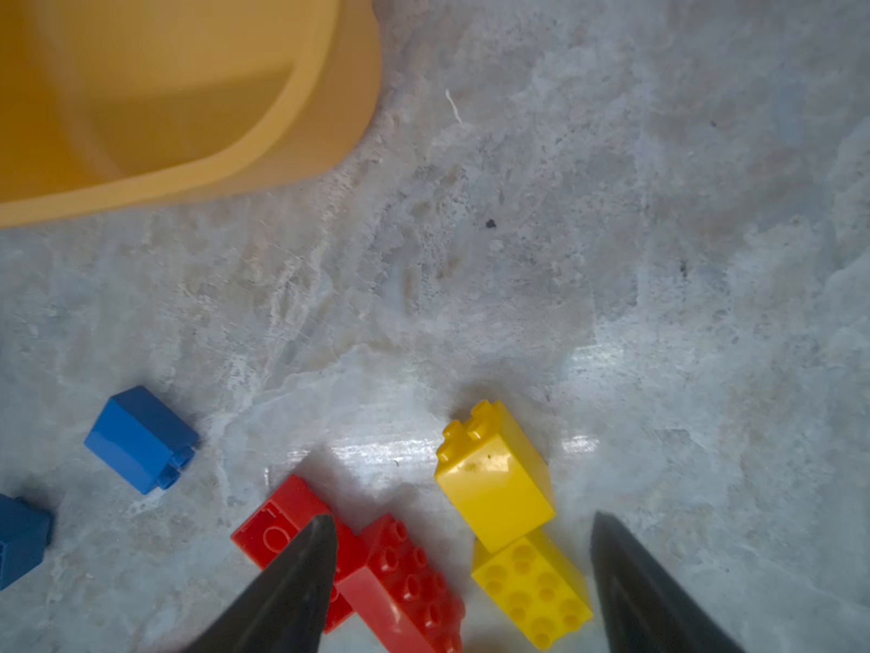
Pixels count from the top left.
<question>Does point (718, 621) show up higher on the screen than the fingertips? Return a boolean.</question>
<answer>False.</answer>
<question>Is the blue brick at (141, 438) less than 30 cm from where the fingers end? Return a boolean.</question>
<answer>True</answer>
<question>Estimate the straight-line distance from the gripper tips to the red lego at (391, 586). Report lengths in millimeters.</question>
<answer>92 mm.</answer>
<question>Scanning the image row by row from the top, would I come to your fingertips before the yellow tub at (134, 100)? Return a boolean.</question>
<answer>False.</answer>
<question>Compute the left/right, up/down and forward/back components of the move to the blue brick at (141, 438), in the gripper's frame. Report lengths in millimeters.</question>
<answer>Left: 153 mm, down: 36 mm, forward: 74 mm.</answer>
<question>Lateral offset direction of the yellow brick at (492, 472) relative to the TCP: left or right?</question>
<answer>Right.</answer>
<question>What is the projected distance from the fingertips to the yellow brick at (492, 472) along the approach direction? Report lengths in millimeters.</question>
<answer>40 mm.</answer>
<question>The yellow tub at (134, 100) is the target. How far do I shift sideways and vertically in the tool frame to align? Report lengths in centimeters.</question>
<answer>Left: 13.5 cm, up: 9.8 cm.</answer>
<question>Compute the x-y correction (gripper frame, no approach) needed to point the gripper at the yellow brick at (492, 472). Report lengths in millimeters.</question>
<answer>Right: 12 mm, down: 23 mm.</answer>
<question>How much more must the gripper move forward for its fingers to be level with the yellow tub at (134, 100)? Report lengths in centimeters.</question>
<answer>11.6 cm.</answer>
